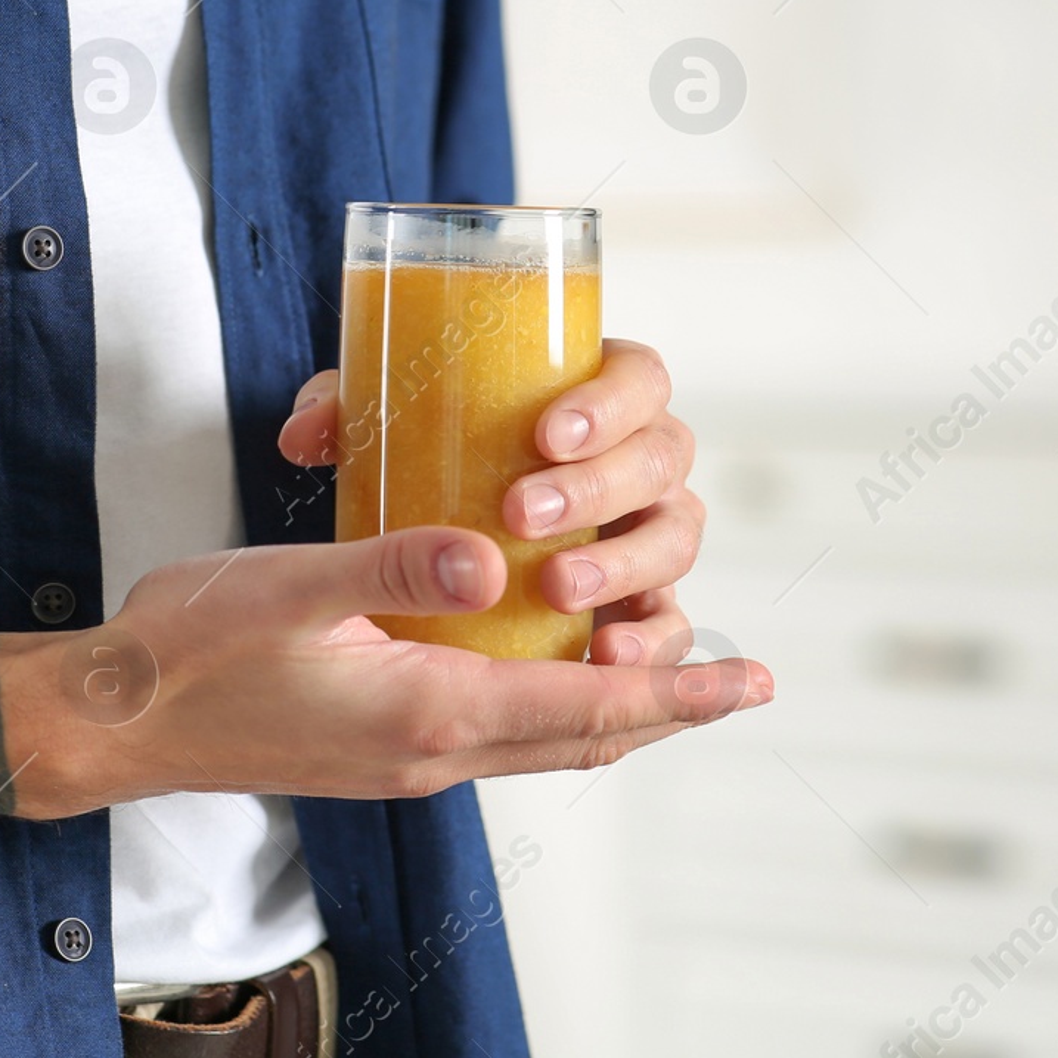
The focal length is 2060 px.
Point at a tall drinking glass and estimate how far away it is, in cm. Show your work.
Position in the image: (462, 387)
Endpoints: (462, 208), (467, 647)
Apparent span = √((467 − 462)² + (647 − 208)²) = 439 px
Actual span ≈ 13.4 cm
Depth = focal length × actual span ÷ apparent span = 2060 × 13.4 ÷ 439 = 62.9 cm
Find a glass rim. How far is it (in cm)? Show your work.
Position in the image: (471, 210)
Endpoints: (348, 208), (599, 213)
Apparent span = √((599 − 348)² + (213 − 208)²) = 251 px
Actual span ≈ 7.5 cm
Depth = focal length × actual span ÷ apparent span = 2060 × 7.5 ÷ 251 = 61.6 cm
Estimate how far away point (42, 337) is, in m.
0.66
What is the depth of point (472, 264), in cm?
62.3
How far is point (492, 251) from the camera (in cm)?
62.4
